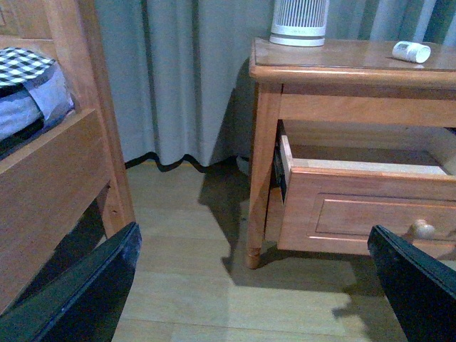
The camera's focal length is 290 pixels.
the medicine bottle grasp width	3cm
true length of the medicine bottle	6cm
